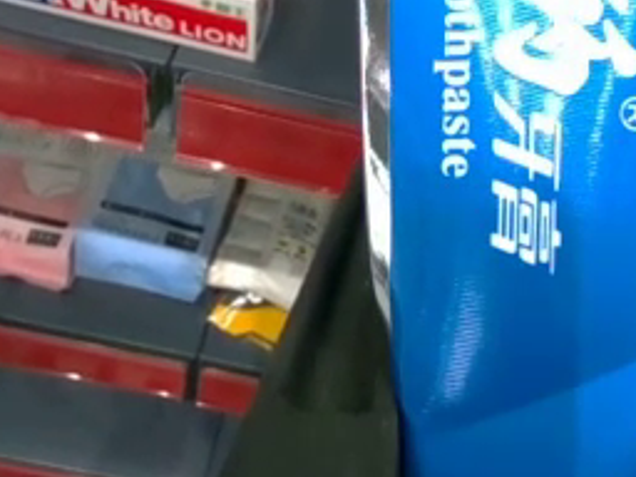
In the real scene, the spot at pixel 55,418 and the spot at pixel 199,329 are separated by 17.9 in, point to point.
In the real scene, the spot at pixel 247,232 and the spot at pixel 8,393 are separated by 21.3 in, point to point.
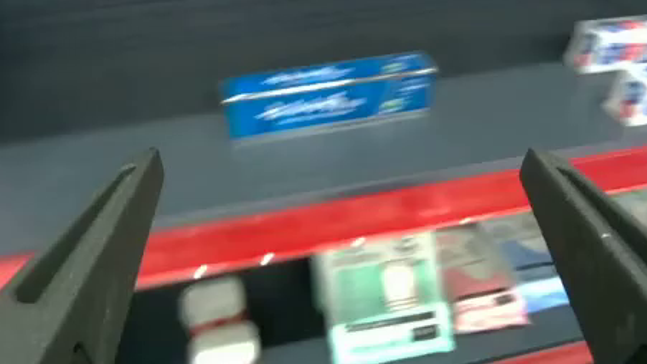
In the real scene, the spot at pixel 501,65 and the spot at pixel 218,33 are separated by 12.7 in, point to point.
In the real scene, the spot at pixel 376,287 and the spot at pixel 370,304 are separated by 1.0 in, point to point.
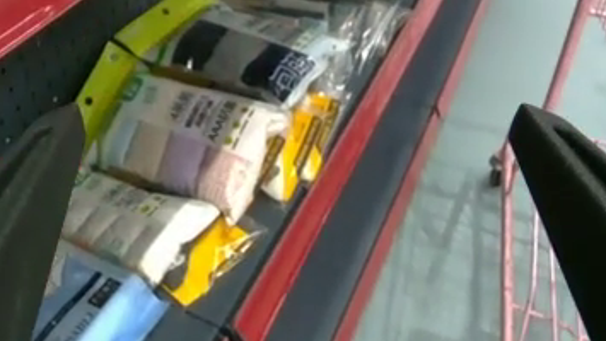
In the real scene, the spot at pixel 203,14 and the spot at pixel 405,121 are separated by 26.5 in, point to point.
In the real scene, the spot at pixel 147,179 and the spot at pixel 468,261 are separated by 31.6 in, point to point.
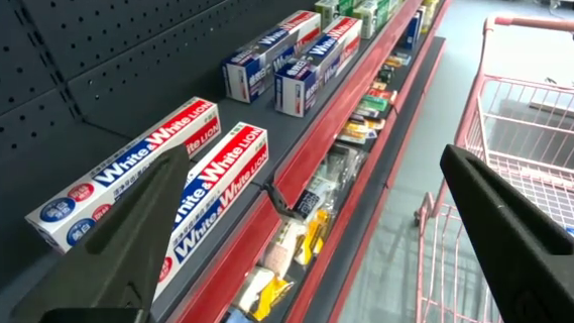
In the real scene, the spot at pixel 474,21 and the spot at pixel 504,300 are separated by 137.7 in, point to point.
In the real scene, the spot at pixel 548,66 and the spot at pixel 150,120 are separated by 117.3 in, point to point.
